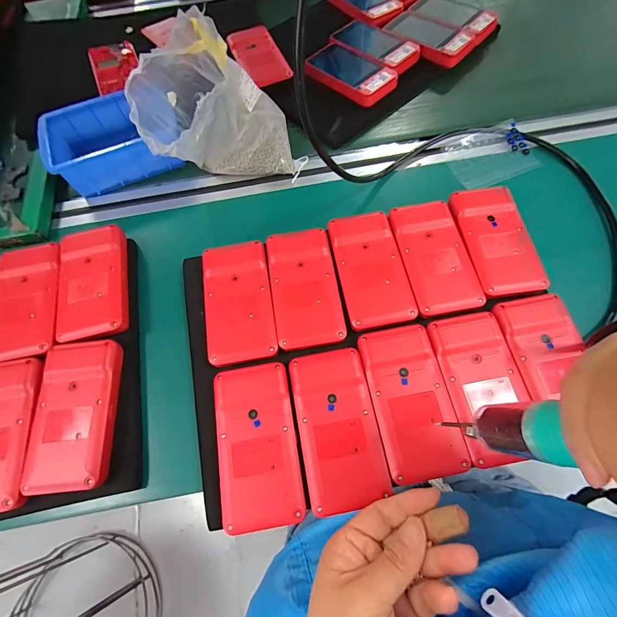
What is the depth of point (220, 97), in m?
0.29
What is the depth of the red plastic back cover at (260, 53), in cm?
45.8
